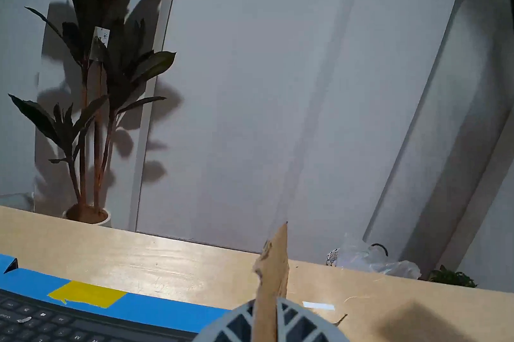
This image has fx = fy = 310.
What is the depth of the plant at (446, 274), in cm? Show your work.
Physical span ≈ 25.3 cm
Edges: (430, 272), (470, 278)
Span in the image = √((470 − 430)² + (278 − 272)²) = 40 px
Distance from the camera = focal length × physical span ÷ span in the image = 310 × 25.3 ÷ 40 = 196.1 cm
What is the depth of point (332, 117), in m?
1.50
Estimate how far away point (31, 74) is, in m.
1.35
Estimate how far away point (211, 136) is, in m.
1.65
